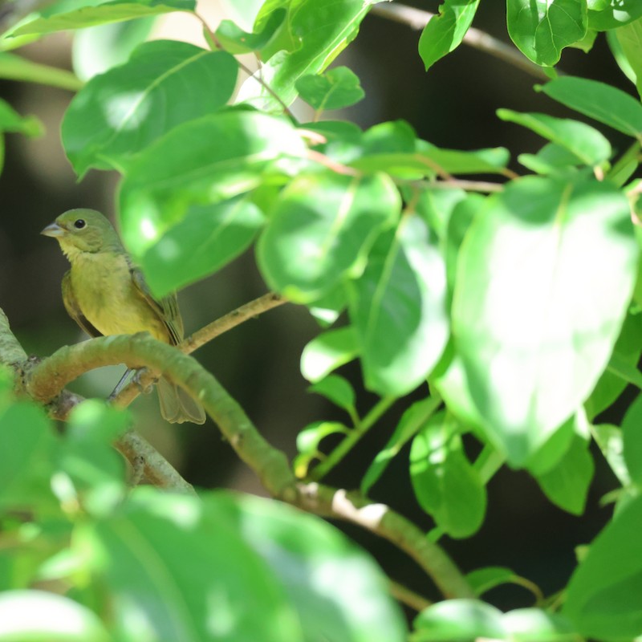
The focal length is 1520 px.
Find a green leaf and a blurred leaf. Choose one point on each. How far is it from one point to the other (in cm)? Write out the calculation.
Green leaf: pixel (538, 304), depth ≈ 70.4 cm
Blurred leaf: pixel (203, 169), depth ≈ 73.9 cm
Offset in the image plane ≈ 16.8 cm
Depth offset = 73.9 - 70.4 = 3.5 cm
Straight-line distance = √(offset in the image plane² + depth offset²) = √(16.8² + 3.5²) = 17.2 cm
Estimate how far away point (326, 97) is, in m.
0.889
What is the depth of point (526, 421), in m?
0.695
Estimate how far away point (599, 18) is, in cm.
99.4
